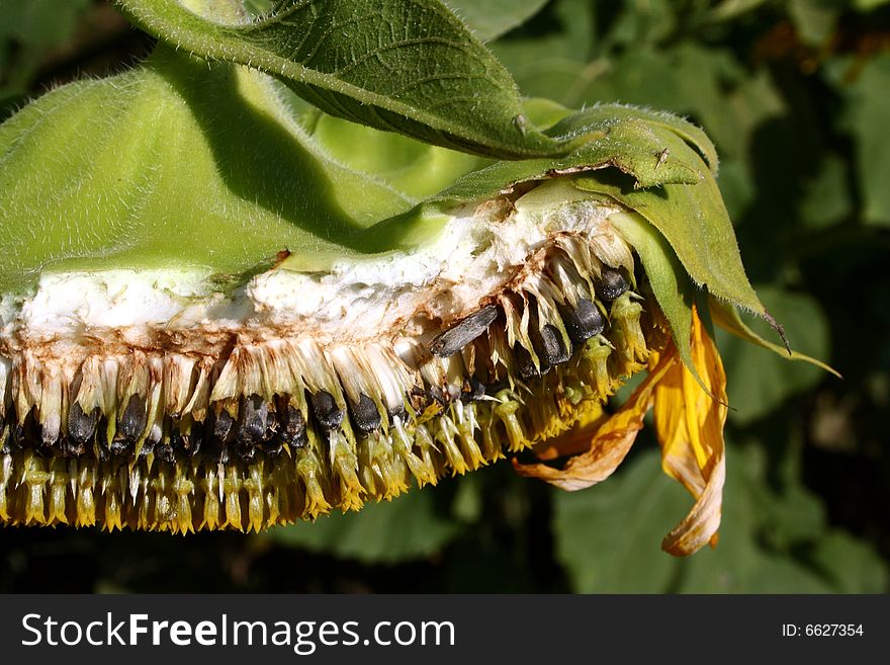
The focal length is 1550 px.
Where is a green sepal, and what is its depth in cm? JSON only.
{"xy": [750, 336], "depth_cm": 23.7}
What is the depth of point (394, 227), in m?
0.227
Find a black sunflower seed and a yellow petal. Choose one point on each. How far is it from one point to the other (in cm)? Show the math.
Black sunflower seed: pixel (463, 332), depth: about 23.5 cm
Yellow petal: pixel (695, 438), depth: about 25.2 cm
Offset in the image plane: about 4.2 cm
Depth offset = 25.2 - 23.5 = 1.7 cm
Total distance = sqrt(offset in the image plane^2 + depth offset^2) = sqrt(4.2^2 + 1.7^2) = 4.5 cm
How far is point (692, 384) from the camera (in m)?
0.249
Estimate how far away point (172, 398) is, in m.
0.230
